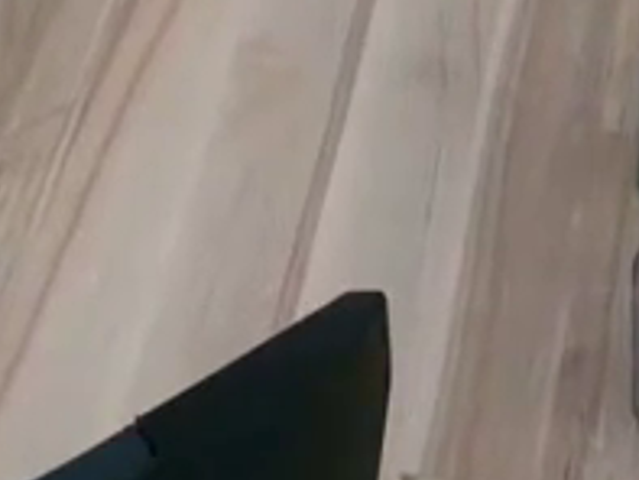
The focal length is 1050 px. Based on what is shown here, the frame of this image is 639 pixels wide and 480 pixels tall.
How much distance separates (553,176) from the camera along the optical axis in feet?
1.17

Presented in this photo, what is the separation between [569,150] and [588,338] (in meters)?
0.07

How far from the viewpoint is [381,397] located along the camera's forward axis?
104 millimetres

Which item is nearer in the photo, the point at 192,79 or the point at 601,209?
the point at 601,209

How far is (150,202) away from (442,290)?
101 millimetres

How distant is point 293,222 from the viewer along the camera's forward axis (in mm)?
363

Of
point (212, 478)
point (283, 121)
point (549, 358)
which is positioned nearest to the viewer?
point (212, 478)

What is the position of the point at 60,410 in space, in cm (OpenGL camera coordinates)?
(-7.7, -5.2, -35.6)

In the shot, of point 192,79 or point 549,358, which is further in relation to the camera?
point 192,79

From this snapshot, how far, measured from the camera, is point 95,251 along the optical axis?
0.37 meters

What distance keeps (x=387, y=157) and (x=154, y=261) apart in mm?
83

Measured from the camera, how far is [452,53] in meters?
0.37

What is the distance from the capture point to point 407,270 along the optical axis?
353mm

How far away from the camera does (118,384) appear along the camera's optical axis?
356mm

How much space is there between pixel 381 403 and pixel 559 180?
0.868 feet

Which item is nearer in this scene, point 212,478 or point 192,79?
point 212,478

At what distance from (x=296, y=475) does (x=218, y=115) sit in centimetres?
30.3

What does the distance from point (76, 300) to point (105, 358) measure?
0.86 inches

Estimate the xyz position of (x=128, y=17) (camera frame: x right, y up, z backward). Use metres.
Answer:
(-0.065, 0.079, -0.391)

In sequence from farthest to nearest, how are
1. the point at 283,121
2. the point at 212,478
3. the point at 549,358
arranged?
the point at 283,121 → the point at 549,358 → the point at 212,478

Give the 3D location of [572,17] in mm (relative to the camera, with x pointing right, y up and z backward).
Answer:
(92, 81, -371)

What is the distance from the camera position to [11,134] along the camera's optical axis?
0.38 metres

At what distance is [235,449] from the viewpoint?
0.07 metres
